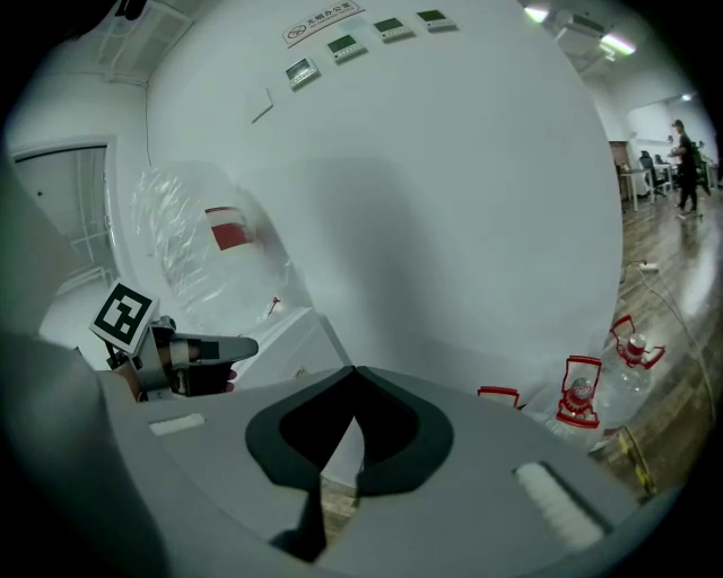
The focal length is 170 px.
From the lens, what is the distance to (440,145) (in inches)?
10.47

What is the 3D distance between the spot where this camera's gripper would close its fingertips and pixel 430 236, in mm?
326

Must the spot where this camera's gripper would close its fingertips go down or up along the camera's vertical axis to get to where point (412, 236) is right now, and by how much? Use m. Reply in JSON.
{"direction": "up", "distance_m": 0.163}

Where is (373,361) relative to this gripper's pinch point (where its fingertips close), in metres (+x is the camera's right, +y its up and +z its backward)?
(0.043, -0.187, -0.415)

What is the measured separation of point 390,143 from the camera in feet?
0.946

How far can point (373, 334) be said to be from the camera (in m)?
0.480

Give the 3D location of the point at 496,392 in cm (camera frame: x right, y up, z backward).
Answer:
(32.1, -25.2, -30.8)

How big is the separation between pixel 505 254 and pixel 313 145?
0.502m

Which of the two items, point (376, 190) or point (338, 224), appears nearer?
point (376, 190)

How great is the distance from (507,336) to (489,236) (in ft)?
0.950

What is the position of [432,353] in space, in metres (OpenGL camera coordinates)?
(0.204, -0.195, -0.459)

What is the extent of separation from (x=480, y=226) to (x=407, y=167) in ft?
0.643

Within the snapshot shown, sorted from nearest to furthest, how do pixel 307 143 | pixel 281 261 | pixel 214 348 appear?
pixel 214 348, pixel 307 143, pixel 281 261

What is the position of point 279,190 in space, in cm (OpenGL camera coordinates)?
(-21.2, 24.9, -38.0)

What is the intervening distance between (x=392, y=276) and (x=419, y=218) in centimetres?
14.3

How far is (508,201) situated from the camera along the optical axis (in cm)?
27.0

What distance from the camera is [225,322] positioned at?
1.006ft

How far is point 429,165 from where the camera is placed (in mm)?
288

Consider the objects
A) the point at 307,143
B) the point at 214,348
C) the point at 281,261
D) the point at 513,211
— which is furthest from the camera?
the point at 281,261

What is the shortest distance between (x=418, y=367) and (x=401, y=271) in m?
0.316

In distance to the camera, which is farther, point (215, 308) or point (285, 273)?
point (285, 273)

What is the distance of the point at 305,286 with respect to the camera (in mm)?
469

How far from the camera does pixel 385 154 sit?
0.981ft

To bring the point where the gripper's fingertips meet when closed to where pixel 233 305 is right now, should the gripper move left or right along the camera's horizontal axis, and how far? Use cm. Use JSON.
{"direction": "left", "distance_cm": 26.6}

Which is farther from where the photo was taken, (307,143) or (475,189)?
(307,143)

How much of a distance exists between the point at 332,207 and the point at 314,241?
9.6cm

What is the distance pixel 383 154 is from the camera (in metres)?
0.300
